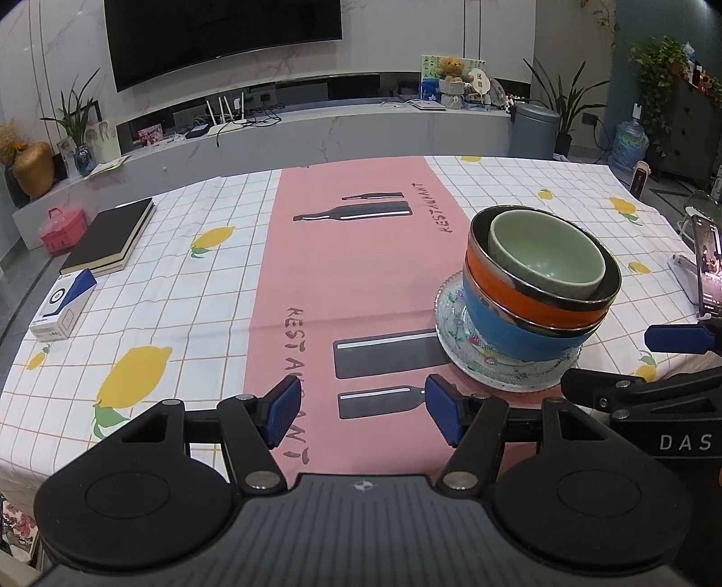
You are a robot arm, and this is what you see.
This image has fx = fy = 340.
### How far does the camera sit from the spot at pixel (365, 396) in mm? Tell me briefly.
The spot at pixel (365, 396) sits 271 mm from the camera.

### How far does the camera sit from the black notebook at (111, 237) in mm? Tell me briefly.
The black notebook at (111, 237) sits 449 mm from the camera.

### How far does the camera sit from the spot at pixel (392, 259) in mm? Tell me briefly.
The spot at pixel (392, 259) sits 405 mm from the camera.

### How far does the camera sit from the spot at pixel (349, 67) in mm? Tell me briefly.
The spot at pixel (349, 67) sits 1449 mm from the camera.

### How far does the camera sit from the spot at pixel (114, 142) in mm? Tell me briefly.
The spot at pixel (114, 142) sits 1350 mm from the camera.

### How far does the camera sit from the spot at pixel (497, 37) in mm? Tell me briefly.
The spot at pixel (497, 37) sits 1362 mm from the camera.

